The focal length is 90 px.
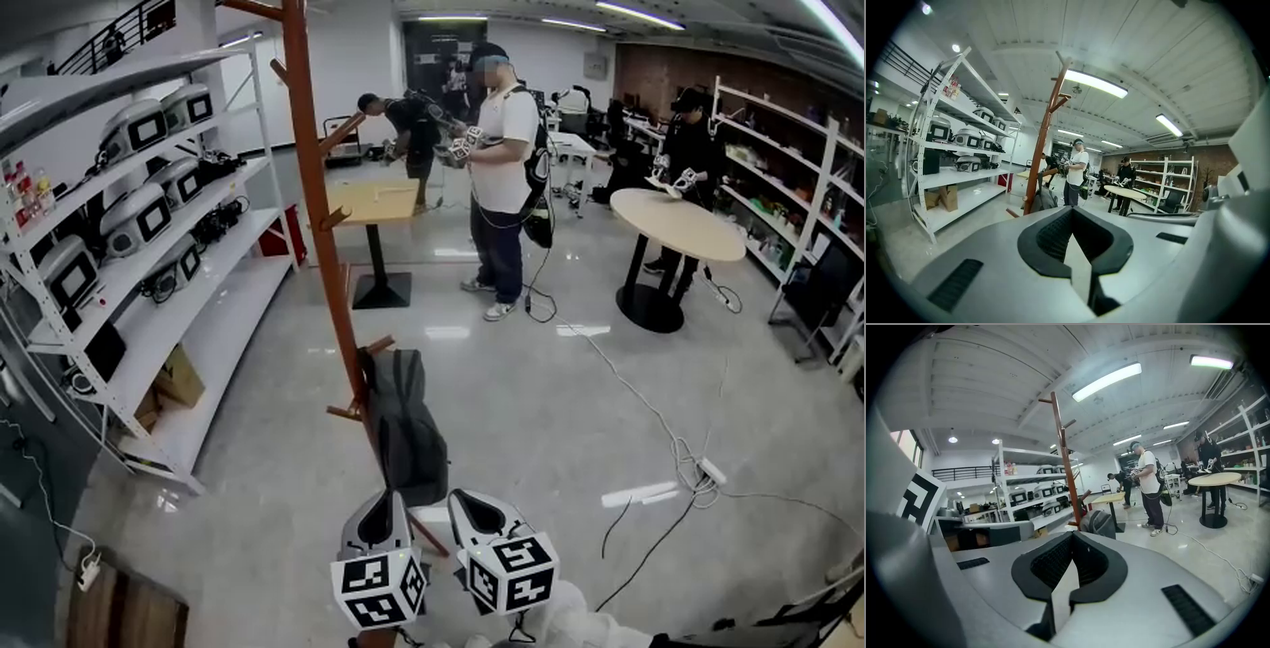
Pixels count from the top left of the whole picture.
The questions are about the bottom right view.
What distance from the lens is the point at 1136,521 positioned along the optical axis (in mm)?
1863

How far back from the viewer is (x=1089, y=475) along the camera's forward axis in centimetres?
559.0

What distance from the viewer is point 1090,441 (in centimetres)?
375.7

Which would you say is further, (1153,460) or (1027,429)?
(1027,429)

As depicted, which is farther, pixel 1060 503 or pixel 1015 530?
pixel 1060 503

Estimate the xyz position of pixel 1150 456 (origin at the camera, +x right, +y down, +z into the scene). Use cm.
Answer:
(115.6, -42.6, 113.1)

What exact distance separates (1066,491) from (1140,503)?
8.417 ft

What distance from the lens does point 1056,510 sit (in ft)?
6.30

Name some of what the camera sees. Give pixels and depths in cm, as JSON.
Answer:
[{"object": "backpack", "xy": [1099, 522], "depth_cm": 38.2}, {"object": "pole", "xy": [1066, 464], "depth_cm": 43.0}]

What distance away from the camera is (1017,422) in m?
1.74

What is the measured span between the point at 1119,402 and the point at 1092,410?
27.48 inches

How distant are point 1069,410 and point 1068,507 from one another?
7.724ft

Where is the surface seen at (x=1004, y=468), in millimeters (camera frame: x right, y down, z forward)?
(-897, -226, 1100)

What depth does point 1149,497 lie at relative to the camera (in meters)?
1.25

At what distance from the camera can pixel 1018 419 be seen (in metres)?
1.71

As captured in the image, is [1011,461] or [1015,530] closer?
[1015,530]

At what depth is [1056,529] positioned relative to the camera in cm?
219.4

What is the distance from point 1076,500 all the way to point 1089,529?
0.15 meters
